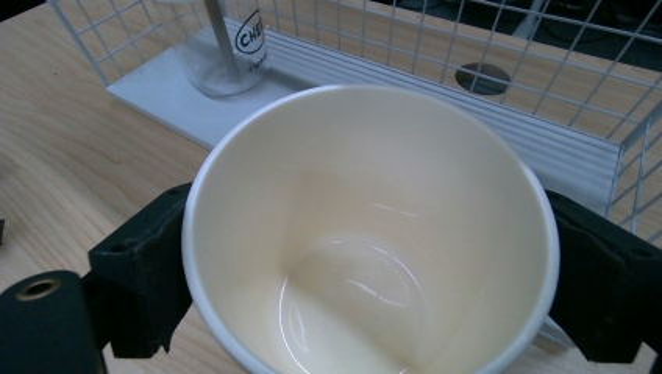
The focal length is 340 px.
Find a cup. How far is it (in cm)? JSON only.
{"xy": [375, 194], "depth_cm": 12.2}
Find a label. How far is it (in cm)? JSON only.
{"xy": [252, 36], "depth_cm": 25.1}
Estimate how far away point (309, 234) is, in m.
0.133
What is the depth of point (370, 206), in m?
0.127
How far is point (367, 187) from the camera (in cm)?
12.1
